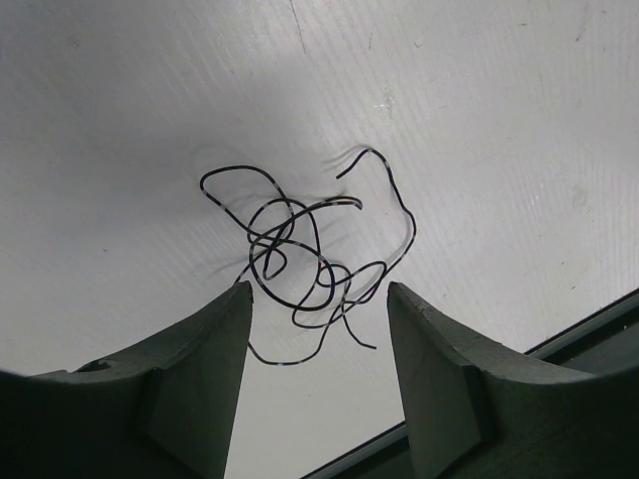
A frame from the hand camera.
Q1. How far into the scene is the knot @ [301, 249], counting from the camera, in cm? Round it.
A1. about 20 cm

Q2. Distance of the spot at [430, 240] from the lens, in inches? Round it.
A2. about 8 in

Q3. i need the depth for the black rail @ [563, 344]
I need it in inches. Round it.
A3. about 12 in

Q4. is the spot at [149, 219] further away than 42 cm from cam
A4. no

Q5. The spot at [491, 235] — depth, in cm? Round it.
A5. about 22 cm

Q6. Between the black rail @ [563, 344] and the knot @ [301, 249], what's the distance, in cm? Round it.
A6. about 24 cm

